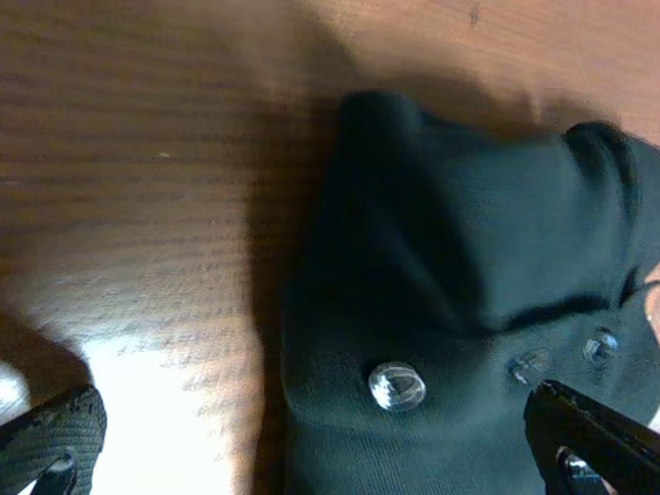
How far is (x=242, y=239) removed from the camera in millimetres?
114

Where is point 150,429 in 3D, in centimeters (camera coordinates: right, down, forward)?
(-4.4, 4.5, 10.8)

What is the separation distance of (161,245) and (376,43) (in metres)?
0.083

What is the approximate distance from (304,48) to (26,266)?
0.082m

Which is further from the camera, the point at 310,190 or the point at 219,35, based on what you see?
the point at 310,190

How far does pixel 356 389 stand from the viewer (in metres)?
0.107

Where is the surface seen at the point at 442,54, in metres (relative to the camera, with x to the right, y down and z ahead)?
(0.037, -0.064, 0.148)

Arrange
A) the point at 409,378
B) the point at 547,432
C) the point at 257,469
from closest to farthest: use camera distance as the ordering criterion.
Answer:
the point at 547,432 < the point at 409,378 < the point at 257,469

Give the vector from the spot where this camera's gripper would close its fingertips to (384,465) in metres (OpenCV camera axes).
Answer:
(0.018, 0.022, 0.019)

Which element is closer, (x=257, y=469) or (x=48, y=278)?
(x=48, y=278)

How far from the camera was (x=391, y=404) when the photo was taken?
10.8cm

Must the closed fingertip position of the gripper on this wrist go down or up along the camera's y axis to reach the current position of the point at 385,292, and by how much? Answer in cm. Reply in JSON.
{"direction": "up", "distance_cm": 2.3}

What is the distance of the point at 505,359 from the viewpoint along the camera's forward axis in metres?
0.121

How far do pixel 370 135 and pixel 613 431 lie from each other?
0.077 meters

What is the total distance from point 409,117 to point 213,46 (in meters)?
0.049

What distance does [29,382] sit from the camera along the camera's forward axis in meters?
0.089

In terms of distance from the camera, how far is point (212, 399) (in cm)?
11.8

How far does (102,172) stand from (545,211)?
0.115 meters

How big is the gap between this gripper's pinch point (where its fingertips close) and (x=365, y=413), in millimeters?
19

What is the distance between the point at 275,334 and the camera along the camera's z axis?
0.127m

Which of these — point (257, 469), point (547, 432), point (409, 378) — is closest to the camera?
point (547, 432)

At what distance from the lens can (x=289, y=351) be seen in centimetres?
11.0

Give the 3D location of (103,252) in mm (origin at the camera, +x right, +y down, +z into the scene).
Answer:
(-49, 1, 94)

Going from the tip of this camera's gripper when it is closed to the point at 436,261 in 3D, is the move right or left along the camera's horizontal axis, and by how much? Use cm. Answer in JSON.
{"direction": "right", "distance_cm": 3.0}

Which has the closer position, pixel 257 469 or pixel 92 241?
pixel 92 241

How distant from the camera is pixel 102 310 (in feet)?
0.314
